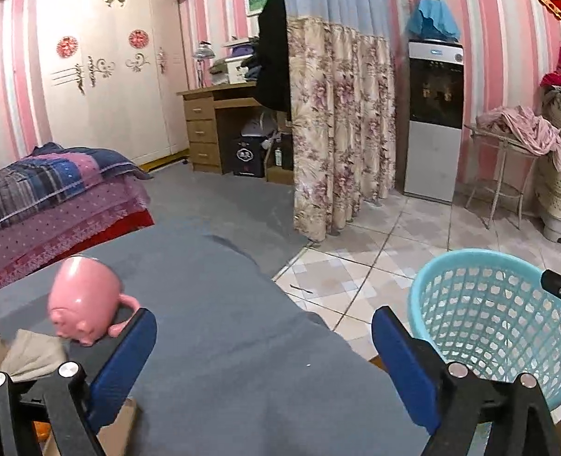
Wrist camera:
<question>Let me know whether the beige folded cloth near (30, 356) is farther from the camera than 40 cm.</question>
<answer>Nope.</answer>
<question>Could you estimate how far the surface at (219, 92) is from the camera? Round it. Reply in plain English.</question>
<answer>The depth is 203 cm.</answer>
<question>Determine the distance from the tiled floor near (378, 254) to the tabletop near (243, 402). Round it. Reply in plain English.</question>
<answer>It's about 112 cm.</answer>
<question>Of the two, the surface at (357, 45) and the light blue basket near (494, 333), which one is farther back? Reply in plain English.</question>
<answer>Farther: the surface at (357, 45)</answer>
<question>distance the pink mug near (84, 304) and the beige folded cloth near (30, 356)
Round it. Reply in plain English.</question>
<answer>Estimated: 9 cm.</answer>
<question>distance camera the pink mug near (84, 304)
Round it. Reply in plain English.</question>
<answer>The pink mug near (84, 304) sits about 22 cm away.</answer>
